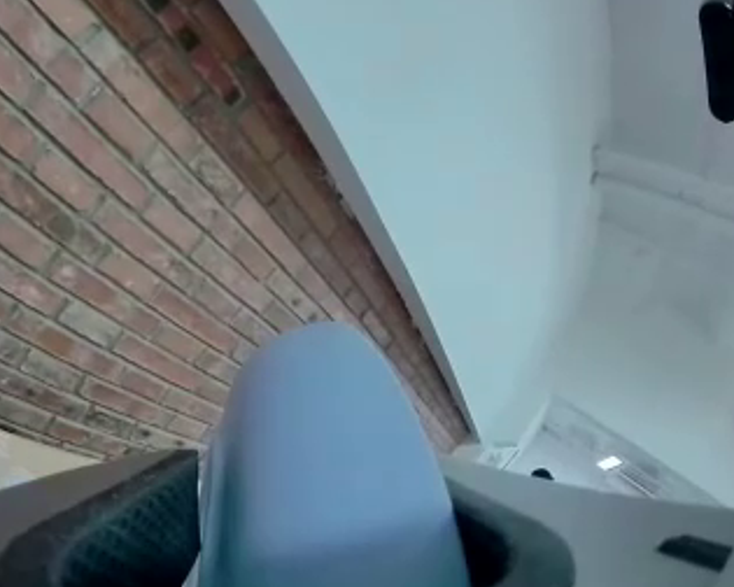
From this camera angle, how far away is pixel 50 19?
28.4cm

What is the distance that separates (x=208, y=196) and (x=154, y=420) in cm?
54.8

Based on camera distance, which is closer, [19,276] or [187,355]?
[19,276]

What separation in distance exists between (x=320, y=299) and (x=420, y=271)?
0.920 ft

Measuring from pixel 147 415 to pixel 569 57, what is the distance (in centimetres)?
190.4

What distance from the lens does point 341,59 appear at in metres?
0.505

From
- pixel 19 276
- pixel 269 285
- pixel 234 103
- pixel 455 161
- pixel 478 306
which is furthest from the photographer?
pixel 478 306

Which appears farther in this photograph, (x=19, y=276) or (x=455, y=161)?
(x=455, y=161)

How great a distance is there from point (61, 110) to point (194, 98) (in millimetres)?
216

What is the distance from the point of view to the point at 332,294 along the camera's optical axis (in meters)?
0.964

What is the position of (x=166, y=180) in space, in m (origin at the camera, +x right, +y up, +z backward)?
(-0.336, 0.196, -0.518)

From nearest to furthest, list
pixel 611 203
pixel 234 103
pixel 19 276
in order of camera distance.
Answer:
pixel 19 276 → pixel 234 103 → pixel 611 203

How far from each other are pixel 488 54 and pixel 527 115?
14.50 inches

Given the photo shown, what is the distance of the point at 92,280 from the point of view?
0.489 metres

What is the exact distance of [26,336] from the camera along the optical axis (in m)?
0.434

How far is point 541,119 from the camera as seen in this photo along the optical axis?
118.7cm

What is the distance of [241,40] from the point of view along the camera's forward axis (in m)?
0.500

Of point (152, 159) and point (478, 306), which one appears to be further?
point (478, 306)

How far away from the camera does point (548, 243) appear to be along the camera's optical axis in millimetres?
1824

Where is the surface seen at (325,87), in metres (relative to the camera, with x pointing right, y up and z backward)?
(-0.056, 0.328, -0.508)

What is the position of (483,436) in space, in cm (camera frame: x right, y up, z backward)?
(108.2, -128.7, -311.5)

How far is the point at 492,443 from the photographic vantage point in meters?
3.701

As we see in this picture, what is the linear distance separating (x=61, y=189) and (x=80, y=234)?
3.17 inches
